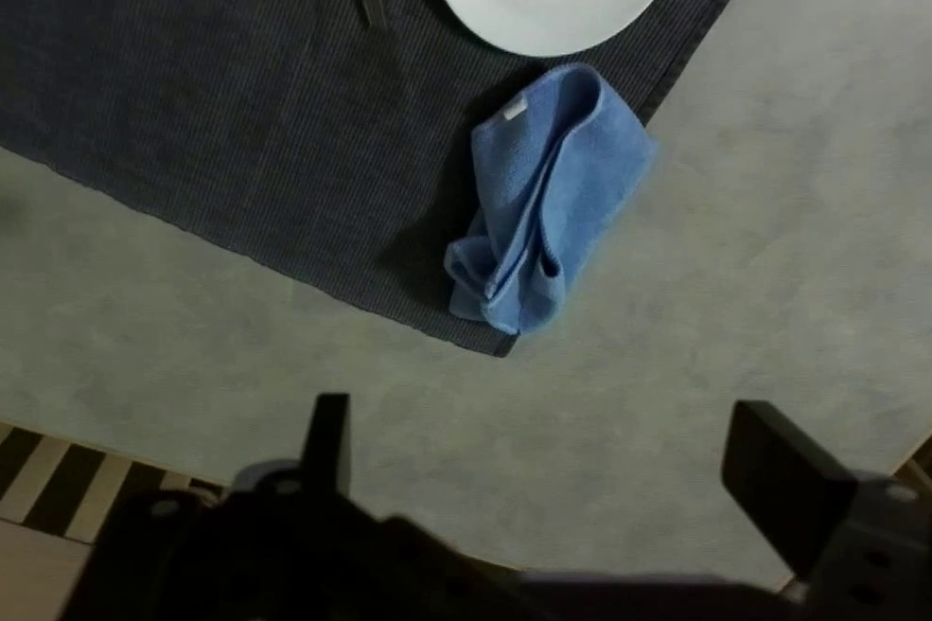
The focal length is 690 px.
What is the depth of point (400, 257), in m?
0.487
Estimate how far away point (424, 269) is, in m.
0.492
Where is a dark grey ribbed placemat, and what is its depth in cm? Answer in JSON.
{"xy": [261, 119], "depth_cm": 44.4}
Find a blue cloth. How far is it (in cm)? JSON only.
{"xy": [564, 148], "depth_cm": 40.3}
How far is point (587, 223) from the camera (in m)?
0.442
